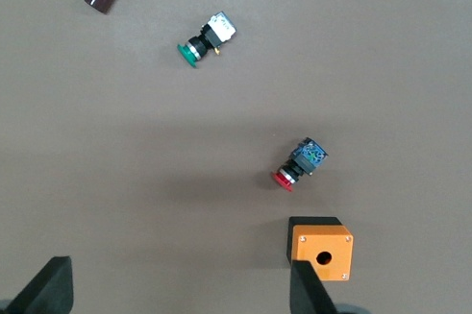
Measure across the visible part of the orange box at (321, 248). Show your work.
Actual size ~ 9.0 cm
Opposite edges: (287, 248), (352, 248)
Size in the image = 352 - 287 = 65 px
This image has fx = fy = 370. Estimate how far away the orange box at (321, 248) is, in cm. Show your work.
Distance = focal length * actual size / size in the image = 370 * 9.0 / 65 = 51.2 cm
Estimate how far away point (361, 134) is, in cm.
55.1
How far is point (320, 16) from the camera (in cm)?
51.6
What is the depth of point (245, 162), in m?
0.559
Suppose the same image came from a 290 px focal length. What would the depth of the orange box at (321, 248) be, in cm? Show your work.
Distance = focal length * actual size / size in the image = 290 * 9.0 / 65 = 40.2 cm
